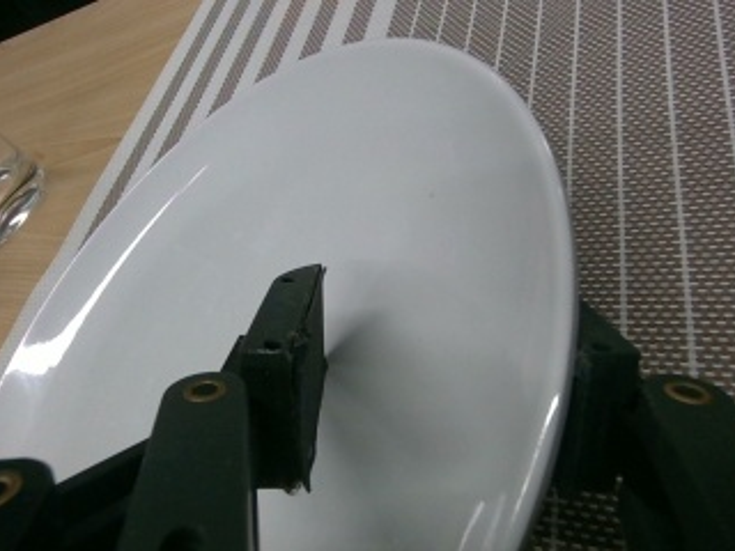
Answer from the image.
> how far is the surface at [635, 166] from the striped placemat near [715, 173] in real life
Measure in cm.
2 centimeters
> Which one is less deep in the scene, the striped placemat near [715, 173] or the surface at [157, 522]?
(A) the striped placemat near [715, 173]
(B) the surface at [157, 522]
B
> How far does the camera sit from the surface at [639, 396]?
(A) 45 centimeters
(B) 24 centimeters
(C) 7 centimeters
(D) 13 centimeters
C
> how far away is the surface at [635, 166] from the camera in this shot
(A) 24 centimeters
(B) 4 centimeters
(C) 13 centimeters
(D) 7 centimeters
C
